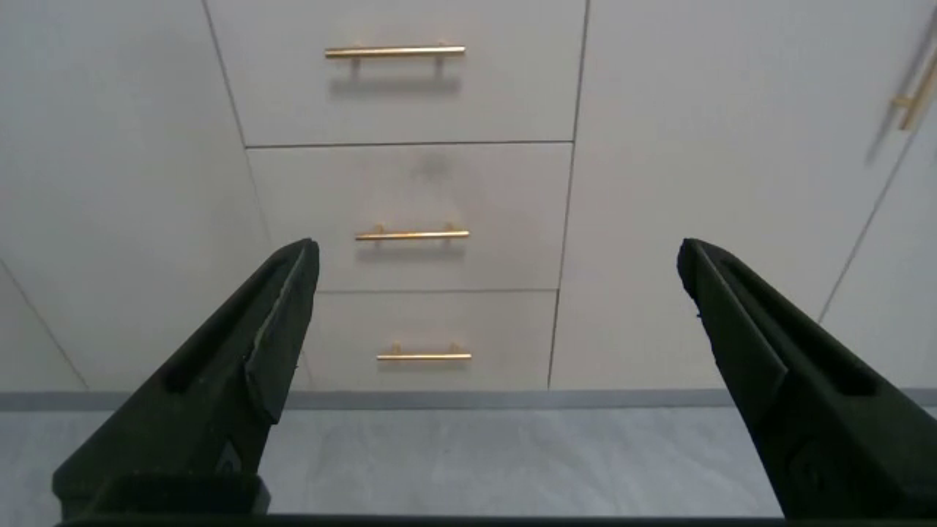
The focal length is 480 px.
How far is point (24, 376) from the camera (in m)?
0.82
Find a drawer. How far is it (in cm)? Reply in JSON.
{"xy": [492, 94], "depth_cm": 54.3}
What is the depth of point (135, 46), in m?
0.51
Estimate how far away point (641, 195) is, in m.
0.61
